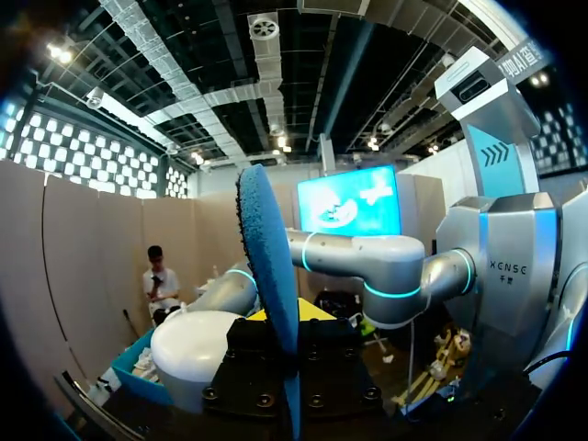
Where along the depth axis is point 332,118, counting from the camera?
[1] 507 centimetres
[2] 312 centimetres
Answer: [1]
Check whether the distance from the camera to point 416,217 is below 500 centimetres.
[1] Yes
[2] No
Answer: [1]
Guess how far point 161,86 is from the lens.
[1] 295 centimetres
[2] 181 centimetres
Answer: [1]
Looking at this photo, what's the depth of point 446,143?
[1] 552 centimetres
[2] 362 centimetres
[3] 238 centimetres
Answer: [1]
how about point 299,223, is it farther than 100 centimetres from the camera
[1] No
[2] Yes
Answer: [2]
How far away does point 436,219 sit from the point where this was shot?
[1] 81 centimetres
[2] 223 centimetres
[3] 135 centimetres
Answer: [2]
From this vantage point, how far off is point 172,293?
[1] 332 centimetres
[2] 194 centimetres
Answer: [2]
